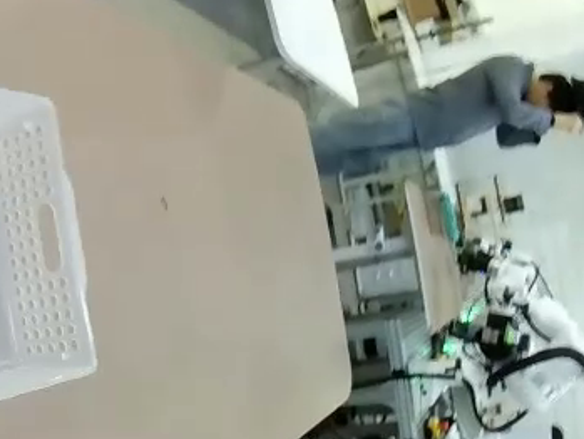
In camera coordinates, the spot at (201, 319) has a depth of 69 centimetres.
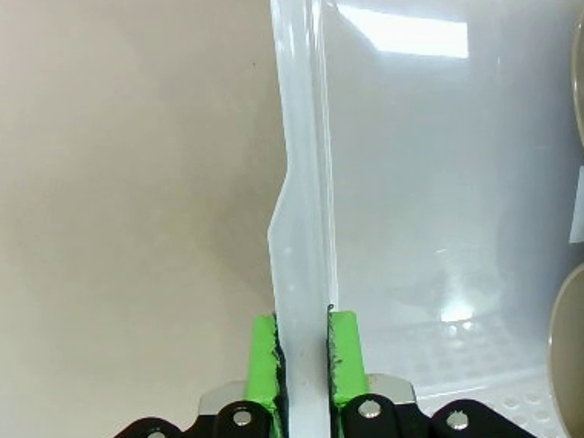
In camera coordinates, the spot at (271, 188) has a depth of 23 centimetres.
